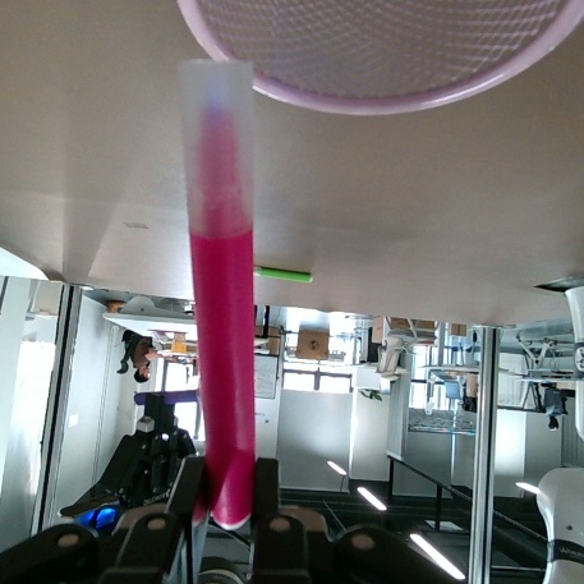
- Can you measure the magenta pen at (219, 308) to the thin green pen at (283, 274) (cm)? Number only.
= 73.1
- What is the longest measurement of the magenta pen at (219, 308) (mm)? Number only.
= 124
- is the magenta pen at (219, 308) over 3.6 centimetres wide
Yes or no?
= No
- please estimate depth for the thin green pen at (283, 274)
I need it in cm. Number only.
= 85.3
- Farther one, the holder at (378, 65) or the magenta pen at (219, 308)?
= holder
